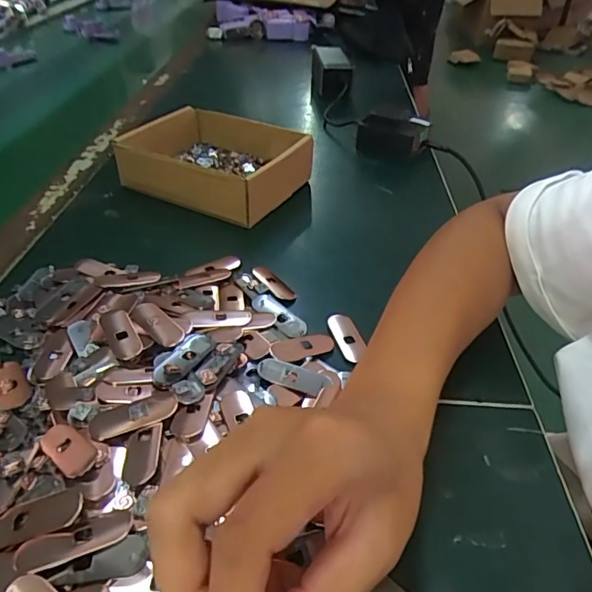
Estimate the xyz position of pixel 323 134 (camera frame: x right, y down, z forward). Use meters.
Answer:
(0.038, -0.224, 0.692)

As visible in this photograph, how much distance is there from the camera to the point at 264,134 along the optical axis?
578mm

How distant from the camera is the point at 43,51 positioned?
1164 mm

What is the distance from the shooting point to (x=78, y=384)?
30.9 cm

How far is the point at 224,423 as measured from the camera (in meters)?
0.284

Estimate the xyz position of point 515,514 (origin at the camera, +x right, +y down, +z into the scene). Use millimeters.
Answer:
(115, 115, 262)

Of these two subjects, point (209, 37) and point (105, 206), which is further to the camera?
point (209, 37)

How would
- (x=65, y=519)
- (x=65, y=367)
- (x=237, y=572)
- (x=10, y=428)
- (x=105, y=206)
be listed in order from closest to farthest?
1. (x=237, y=572)
2. (x=65, y=519)
3. (x=10, y=428)
4. (x=65, y=367)
5. (x=105, y=206)

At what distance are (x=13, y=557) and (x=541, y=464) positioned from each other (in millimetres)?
276

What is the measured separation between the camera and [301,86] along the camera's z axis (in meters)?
1.202

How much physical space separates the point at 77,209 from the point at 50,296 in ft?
0.455

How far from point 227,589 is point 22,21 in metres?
1.340

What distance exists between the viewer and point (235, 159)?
57.5 cm

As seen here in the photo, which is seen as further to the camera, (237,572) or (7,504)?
(7,504)

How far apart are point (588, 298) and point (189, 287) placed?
11.00 inches

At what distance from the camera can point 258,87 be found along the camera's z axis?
1.172 metres

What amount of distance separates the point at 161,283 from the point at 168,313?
4.3 centimetres

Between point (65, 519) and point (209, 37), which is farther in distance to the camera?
point (209, 37)

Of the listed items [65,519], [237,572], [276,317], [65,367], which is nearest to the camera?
[237,572]

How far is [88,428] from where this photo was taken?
0.926 ft

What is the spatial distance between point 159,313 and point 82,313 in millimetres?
60

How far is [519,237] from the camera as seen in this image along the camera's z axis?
1.086 ft

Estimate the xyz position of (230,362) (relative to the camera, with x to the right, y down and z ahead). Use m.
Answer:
(-0.042, 0.043, 0.321)
